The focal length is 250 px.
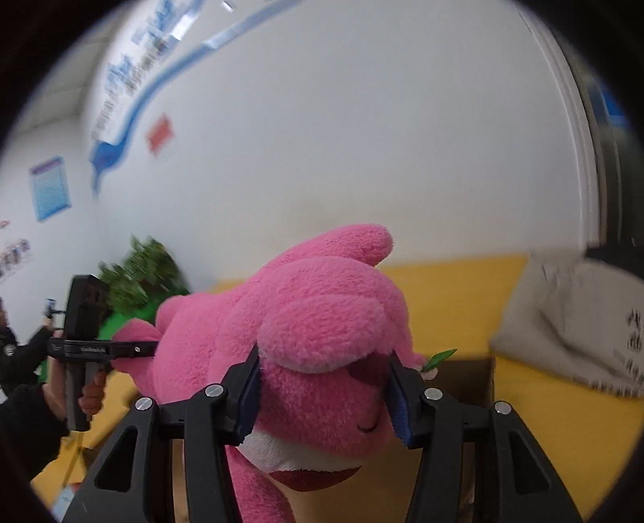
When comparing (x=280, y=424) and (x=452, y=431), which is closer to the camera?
(x=452, y=431)

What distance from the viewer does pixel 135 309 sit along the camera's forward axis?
108.5 cm

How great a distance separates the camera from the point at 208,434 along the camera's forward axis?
2.09 inches

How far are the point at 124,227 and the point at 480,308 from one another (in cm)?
195.5

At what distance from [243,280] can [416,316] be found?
740 mm

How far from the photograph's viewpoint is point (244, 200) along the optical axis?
2.583 ft

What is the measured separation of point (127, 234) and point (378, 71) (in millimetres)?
1770

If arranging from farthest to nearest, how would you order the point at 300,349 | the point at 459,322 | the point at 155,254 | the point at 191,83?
the point at 155,254
the point at 191,83
the point at 459,322
the point at 300,349

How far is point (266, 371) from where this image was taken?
3.74 inches

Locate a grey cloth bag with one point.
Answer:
[572,326]

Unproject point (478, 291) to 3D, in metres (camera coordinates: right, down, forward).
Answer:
(0.312, 0.030, 0.432)

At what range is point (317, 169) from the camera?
636mm

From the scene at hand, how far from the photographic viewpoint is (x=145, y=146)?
87.6 cm

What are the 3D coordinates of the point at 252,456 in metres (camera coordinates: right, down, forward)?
(-0.035, 0.088, 0.095)

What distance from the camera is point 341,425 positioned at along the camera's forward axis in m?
0.088

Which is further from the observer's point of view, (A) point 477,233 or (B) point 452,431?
(A) point 477,233

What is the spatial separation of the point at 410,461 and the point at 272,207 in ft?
2.427

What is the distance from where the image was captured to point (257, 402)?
3.49 inches
